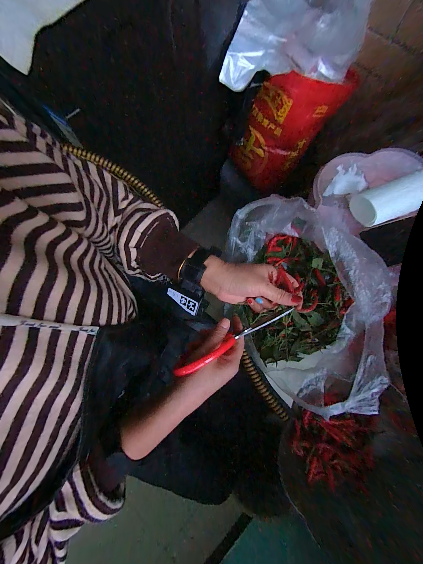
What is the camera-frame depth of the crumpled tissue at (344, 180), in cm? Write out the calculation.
Edges: (326, 186), (367, 186)
Real size across the line of sight ≈ 7.5 cm
Size in pixels = 367 - 326 = 41 px
Focal length ≈ 210 px
Depth = focal length * real size / size in pixels = 210 * 7.5 / 41 = 38.4 cm
